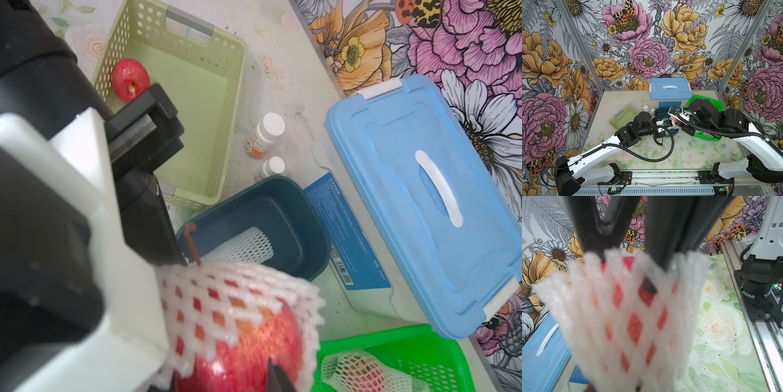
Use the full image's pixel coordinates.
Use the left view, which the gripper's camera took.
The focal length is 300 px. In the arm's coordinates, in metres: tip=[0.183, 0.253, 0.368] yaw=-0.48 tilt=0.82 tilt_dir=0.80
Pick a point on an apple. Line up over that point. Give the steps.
Apple: pixel (240, 354)
Spot straight below the gripper: (219, 377)
Offset right in the image: about 0.007 m
Offset up in the image: about 0.007 m
Image right, in the arm's axes = (cos(yaw), sin(yaw)) = (cos(-0.48), sin(-0.48)) = (0.887, -0.462)
Image up, in the arm's axes = (-sin(yaw), cos(yaw)) = (0.462, 0.887)
Move = offset right * image right + offset up * image up = 0.007 * (0.887, -0.462) + 0.007 * (0.462, 0.887) = (0.009, 0.003) m
New position = tip + move = (0.183, 0.253) + (0.009, 0.003) = (0.192, 0.256) m
Distance to move = sqrt(0.009^2 + 0.003^2) = 0.009 m
Lined up to begin with (within 0.02 m)? 0.009 < 0.02, so yes
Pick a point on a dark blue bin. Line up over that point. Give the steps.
Dark blue bin: pixel (313, 217)
Spot straight below the gripper: (219, 377)
Offset right in the image: about 0.256 m
Offset up in the image: about 0.163 m
Image right, in the arm's axes = (cos(yaw), sin(yaw)) = (cos(-0.48), sin(-0.48)) = (0.887, -0.462)
Image up, in the arm's axes = (-sin(yaw), cos(yaw)) = (0.462, 0.887)
Move = offset right * image right + offset up * image up = 0.256 * (0.887, -0.462) + 0.163 * (0.462, 0.887) = (0.302, 0.026) m
New position = tip + move = (0.183, 0.253) + (0.302, 0.026) = (0.485, 0.279) m
Distance to move = sqrt(0.302^2 + 0.026^2) = 0.303 m
Lined up to begin with (within 0.02 m)? 0.303 >= 0.02, so no
